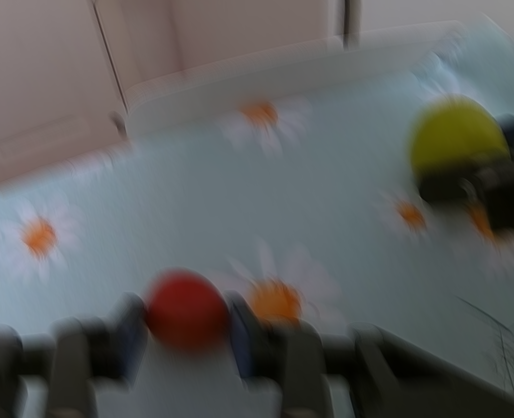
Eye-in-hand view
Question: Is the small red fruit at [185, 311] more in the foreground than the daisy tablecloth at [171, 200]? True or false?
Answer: true

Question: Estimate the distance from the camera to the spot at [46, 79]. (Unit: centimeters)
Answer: 100.5cm

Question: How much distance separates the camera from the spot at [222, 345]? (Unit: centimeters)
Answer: 16.4cm

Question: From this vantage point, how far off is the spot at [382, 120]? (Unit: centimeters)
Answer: 25.6cm

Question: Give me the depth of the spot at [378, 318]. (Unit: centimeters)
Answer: 17.2cm

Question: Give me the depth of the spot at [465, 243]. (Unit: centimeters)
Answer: 19.6cm

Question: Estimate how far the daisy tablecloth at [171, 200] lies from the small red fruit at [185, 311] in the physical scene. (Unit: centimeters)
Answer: 8.7cm

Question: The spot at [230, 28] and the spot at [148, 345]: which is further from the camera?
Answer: the spot at [230, 28]

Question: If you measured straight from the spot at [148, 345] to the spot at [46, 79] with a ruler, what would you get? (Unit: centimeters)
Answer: 109.8cm

